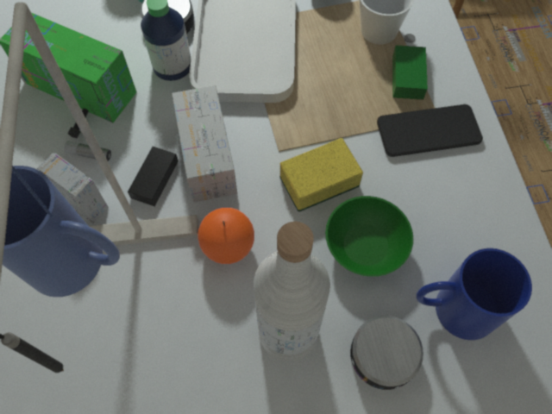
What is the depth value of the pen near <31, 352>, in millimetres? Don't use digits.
three hundred sixty-three millimetres
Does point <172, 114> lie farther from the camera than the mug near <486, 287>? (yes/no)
yes
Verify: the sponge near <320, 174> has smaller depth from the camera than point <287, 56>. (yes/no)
yes
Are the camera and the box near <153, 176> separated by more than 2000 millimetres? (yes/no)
no
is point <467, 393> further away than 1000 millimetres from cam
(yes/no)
no
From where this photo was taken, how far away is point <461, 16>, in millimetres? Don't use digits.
two thousand ninety-one millimetres
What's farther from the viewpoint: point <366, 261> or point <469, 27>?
point <469, 27>
